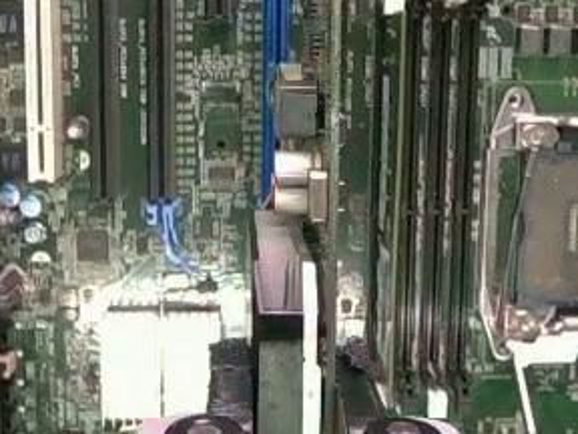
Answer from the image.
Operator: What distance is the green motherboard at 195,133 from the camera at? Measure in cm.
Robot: 28.5
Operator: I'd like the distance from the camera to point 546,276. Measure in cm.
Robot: 30.3
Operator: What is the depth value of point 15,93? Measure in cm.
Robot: 27.6
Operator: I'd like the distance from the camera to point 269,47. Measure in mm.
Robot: 275
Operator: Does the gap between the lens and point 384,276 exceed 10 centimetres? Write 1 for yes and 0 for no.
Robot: 1
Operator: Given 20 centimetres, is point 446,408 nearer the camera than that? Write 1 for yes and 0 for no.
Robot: 0
